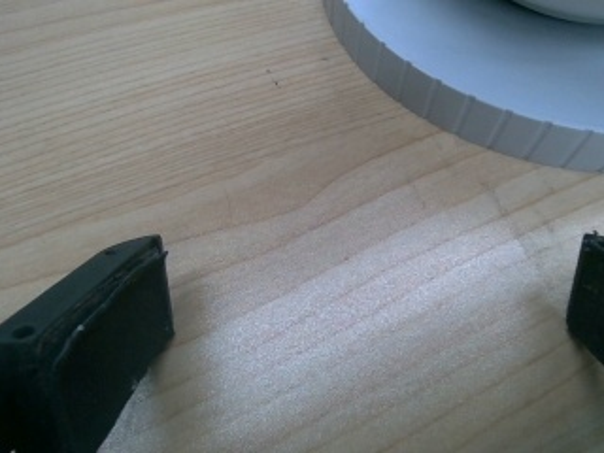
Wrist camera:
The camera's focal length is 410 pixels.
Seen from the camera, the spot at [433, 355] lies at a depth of 5in.
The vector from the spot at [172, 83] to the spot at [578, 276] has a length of 6in.
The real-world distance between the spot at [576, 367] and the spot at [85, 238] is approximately 6in.
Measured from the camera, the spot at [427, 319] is 5in away.
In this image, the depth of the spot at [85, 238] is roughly 5in.
